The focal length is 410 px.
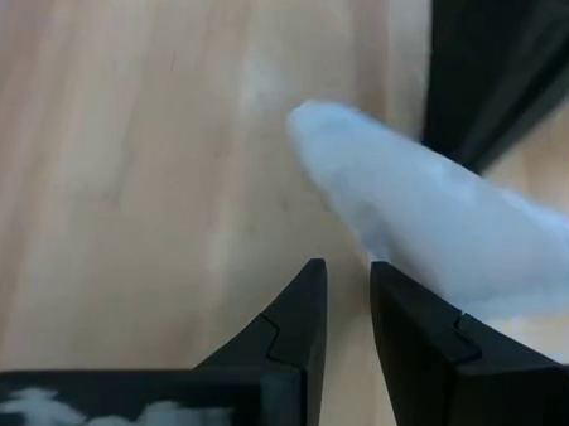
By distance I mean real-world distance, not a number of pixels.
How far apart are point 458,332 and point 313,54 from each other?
3.61 inches

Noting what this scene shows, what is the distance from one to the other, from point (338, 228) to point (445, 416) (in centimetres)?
5.3

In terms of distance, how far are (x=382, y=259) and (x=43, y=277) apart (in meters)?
0.079

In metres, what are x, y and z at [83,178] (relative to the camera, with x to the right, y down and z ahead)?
(-0.049, -0.008, 0.105)

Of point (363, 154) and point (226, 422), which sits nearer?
point (226, 422)

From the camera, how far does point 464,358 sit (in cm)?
5.8

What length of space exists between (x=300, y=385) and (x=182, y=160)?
0.071 m

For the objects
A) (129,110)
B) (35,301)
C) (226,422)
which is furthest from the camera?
(129,110)

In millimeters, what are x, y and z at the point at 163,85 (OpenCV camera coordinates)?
(-33, -35, 115)

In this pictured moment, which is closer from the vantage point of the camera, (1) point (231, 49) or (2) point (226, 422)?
(2) point (226, 422)

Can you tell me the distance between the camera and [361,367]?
98mm

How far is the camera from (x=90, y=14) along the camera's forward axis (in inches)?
4.70

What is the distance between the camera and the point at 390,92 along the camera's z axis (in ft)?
0.404

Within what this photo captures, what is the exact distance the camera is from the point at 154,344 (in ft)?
0.299

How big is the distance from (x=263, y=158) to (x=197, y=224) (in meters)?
0.025

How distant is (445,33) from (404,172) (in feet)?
0.117

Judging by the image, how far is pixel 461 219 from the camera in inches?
4.20

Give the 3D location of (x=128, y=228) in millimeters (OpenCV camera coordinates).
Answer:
(-36, 4, 99)

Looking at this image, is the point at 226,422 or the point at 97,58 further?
the point at 97,58

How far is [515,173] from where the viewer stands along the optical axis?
0.120m

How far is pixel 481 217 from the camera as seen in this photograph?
0.353ft

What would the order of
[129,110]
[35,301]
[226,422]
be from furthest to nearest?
1. [129,110]
2. [35,301]
3. [226,422]

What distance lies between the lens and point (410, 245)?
0.345 feet
